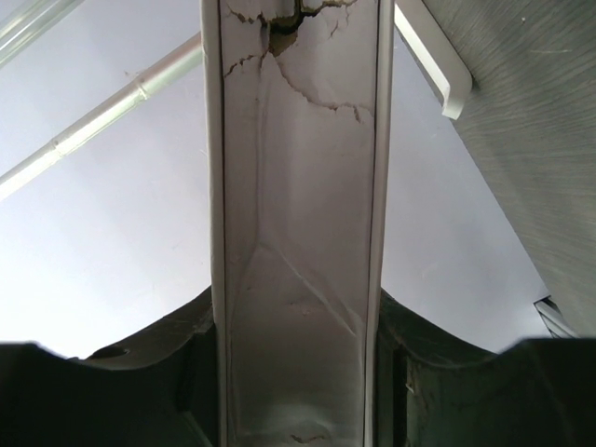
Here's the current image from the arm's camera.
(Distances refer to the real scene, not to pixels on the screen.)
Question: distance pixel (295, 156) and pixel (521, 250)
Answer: They're about 55.2 centimeters apart.

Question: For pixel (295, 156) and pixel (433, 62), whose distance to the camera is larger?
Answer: Pixel (433, 62), by depth.

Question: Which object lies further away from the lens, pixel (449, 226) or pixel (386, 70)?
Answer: Pixel (449, 226) sits farther back.

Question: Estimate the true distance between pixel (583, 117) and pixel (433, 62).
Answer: Roughly 14.6 centimeters.

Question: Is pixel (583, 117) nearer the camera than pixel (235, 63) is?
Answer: nope

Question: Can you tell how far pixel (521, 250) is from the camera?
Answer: Roughly 54.2 centimeters from the viewpoint.

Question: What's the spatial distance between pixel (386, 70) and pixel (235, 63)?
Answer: Roughly 3.1 centimeters in a straight line.

